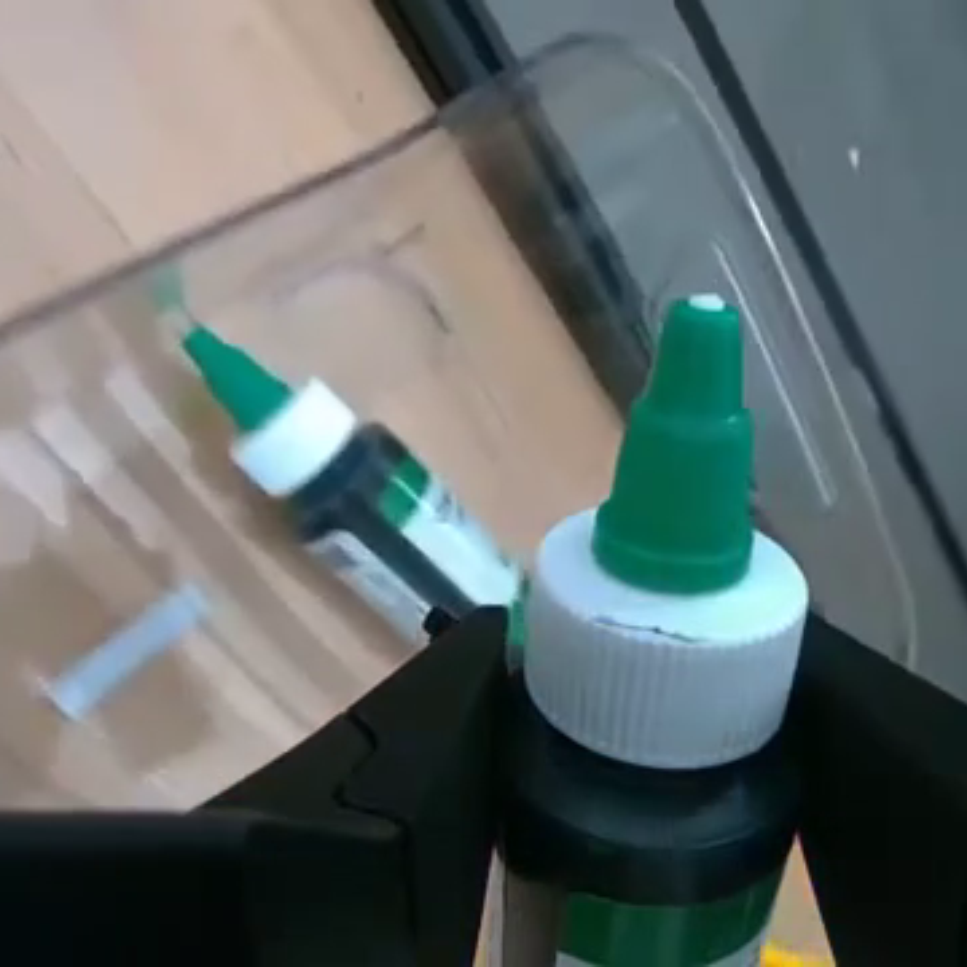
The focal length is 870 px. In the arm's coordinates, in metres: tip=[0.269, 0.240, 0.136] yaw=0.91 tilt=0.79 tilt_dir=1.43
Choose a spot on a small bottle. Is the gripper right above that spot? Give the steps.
Small bottle: pixel (667, 605)
Spot straight below the gripper: (218, 574)
Gap right in the picture: about -0.020 m (as if seen from straight overhead; perspective puts the point's pixel right of the landing spot)
Gap up in the picture: about 0.008 m (as if seen from straight overhead; perspective puts the point's pixel below the landing spot)
Picture right, in the arm's axes = (cos(yaw), sin(yaw)) = (cos(0.91), sin(0.91)) = (0.614, 0.790)
Picture up, in the arm's axes = (-sin(yaw), cos(yaw)) = (-0.790, 0.614)
Move = gap right * picture right + gap up * picture up = -0.020 * (0.614, 0.790) + 0.008 * (-0.790, 0.614) = (-0.019, -0.011) m
New position = tip + move = (0.269, 0.240) + (-0.019, -0.011) = (0.250, 0.229) m
Distance to move = sqrt((-0.019)^2 + (-0.011)^2) = 0.022 m
Lined up (within 0.02 m)? 0.022 >= 0.02, so no
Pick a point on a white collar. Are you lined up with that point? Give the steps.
White collar: pixel (667, 659)
Spot straight below the gripper: (218, 574)
Gap right in the picture: about -0.022 m (as if seen from straight overhead; perspective puts the point's pixel right of the landing spot)
Gap up in the picture: about 0.004 m
Picture right, in the arm's axes = (cos(yaw), sin(yaw)) = (cos(0.91), sin(0.91)) = (0.614, 0.790)
Picture up, in the arm's axes = (-sin(yaw), cos(yaw)) = (-0.790, 0.614)
Move = gap right * picture right + gap up * picture up = -0.022 * (0.614, 0.790) + 0.004 * (-0.790, 0.614) = (-0.017, -0.015) m
New position = tip + move = (0.269, 0.240) + (-0.017, -0.015) = (0.252, 0.225) m
Distance to move = sqrt((-0.017)^2 + (-0.015)^2) = 0.023 m
Lined up (within 0.02 m)? 0.023 >= 0.02, so no
